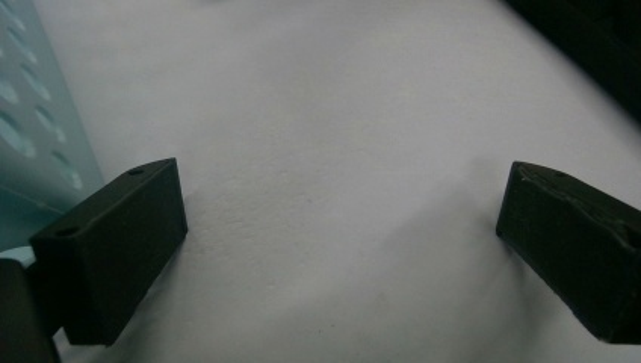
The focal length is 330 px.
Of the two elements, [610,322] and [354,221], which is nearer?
[610,322]

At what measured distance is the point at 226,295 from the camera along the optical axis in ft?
0.292

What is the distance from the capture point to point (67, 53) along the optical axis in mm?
120

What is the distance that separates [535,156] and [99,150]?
14.4cm

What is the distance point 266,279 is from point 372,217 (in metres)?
0.035

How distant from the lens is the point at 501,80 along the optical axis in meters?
0.121

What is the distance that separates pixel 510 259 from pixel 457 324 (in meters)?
0.025

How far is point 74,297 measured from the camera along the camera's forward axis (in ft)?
0.183

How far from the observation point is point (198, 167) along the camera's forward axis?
104mm

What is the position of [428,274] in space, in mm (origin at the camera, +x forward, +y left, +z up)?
(92, -30, -26)

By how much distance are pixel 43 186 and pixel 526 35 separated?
6.48 inches

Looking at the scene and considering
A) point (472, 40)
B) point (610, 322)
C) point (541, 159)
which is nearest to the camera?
point (610, 322)

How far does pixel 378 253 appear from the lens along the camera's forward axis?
0.094m

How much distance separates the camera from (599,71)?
124mm

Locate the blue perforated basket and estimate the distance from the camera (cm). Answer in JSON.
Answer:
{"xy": [30, 152], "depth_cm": 6.5}

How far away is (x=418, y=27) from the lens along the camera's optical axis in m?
0.130

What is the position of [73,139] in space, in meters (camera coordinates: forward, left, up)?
(0.092, 0.070, 0.012)

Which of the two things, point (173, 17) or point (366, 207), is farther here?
point (173, 17)
